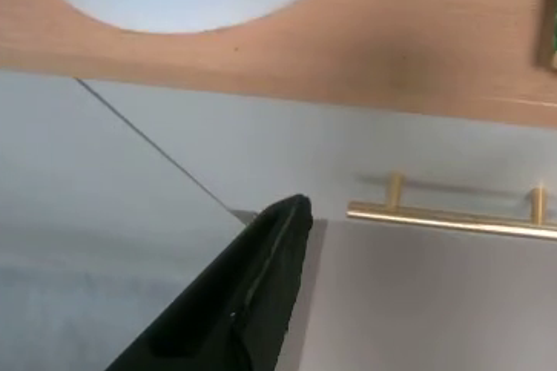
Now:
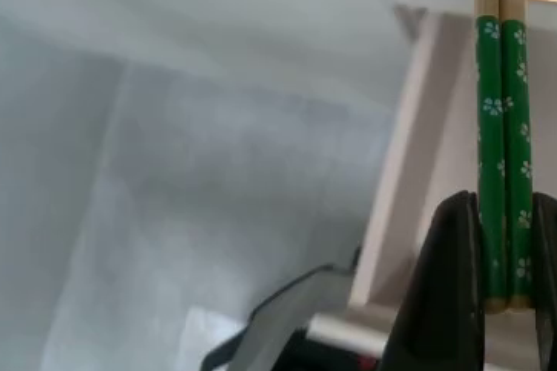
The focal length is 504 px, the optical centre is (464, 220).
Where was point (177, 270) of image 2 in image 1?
out of view
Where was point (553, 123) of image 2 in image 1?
[427, 306]
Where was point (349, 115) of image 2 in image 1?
hidden
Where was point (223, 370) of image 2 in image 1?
out of view
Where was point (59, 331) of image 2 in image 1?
out of view
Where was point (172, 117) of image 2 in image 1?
out of view
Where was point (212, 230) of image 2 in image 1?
out of view
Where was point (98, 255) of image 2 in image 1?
out of view
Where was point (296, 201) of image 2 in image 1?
out of view
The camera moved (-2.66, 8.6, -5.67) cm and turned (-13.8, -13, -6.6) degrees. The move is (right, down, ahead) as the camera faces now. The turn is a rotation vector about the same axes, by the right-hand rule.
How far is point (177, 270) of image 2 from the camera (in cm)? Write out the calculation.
In image 1: out of view, so can't triangulate
Depth by eye ≈ 117.3 cm
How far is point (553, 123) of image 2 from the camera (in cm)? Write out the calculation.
In image 1: (427, 306)
Lens distortion: small
Corrected for the turn = (427, 306) rotated by (13.8, 13, 6.6) degrees = (539, 186)
Disparity in y = 186 − 123 = 63 px
Pixels from centre = 186 − 220 = -34 px
Depth = (focal length × move down − pixels from centre × move ahead) ÷ disparity = (504 × 8.6 − (-34) × (-5.67)) ÷ 63 = (4334.4 − 192.78) ÷ 63 = 4141.62 ÷ 63 = 65.7 cm
